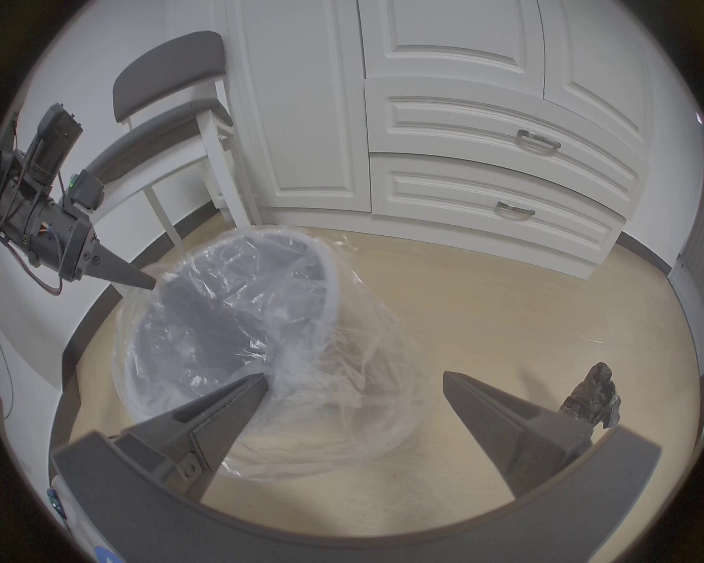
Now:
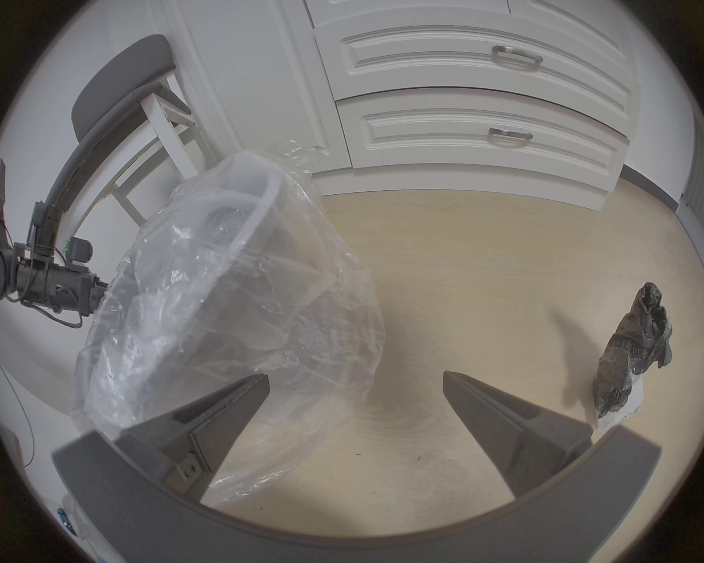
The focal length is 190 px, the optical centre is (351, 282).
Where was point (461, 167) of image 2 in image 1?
[466, 230]
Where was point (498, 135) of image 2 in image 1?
[504, 208]
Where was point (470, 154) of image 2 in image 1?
[476, 221]
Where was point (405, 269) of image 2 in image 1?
[403, 317]
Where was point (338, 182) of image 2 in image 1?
[356, 221]
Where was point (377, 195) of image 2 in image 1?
[388, 241]
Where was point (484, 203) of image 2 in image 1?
[480, 265]
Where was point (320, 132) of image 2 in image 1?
[349, 175]
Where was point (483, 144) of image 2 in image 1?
[489, 214]
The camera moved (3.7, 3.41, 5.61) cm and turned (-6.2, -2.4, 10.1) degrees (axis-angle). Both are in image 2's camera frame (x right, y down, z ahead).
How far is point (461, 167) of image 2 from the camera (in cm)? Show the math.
Same point in image 1: (466, 230)
Lens distortion: too large to triangulate
Estimated depth ~ 39.8 cm
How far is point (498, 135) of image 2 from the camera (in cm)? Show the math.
Same point in image 1: (504, 208)
Lens distortion: too large to triangulate
Estimated depth ~ 29.4 cm
